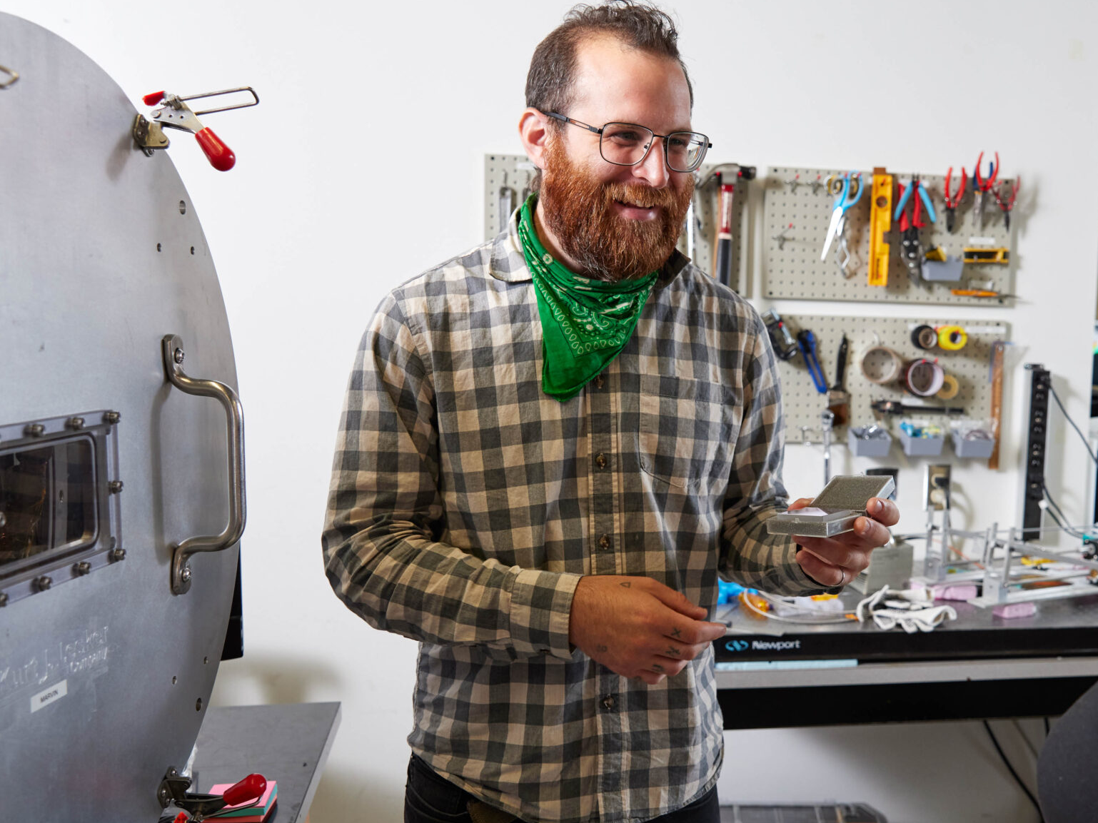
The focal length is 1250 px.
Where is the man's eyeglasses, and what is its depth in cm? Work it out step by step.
Pixel: (640, 143)
Edges: (532, 110), (707, 154)
Size in the image = sqrt((707 - 532)^2 + (154 - 110)^2) = 180 px
Real size: about 17.3 cm
Depth = focal length * real size / size in the image = 1250 * 17.3 / 180 = 120.1 cm
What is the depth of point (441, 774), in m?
1.196
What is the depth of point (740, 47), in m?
2.206
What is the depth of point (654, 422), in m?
1.247
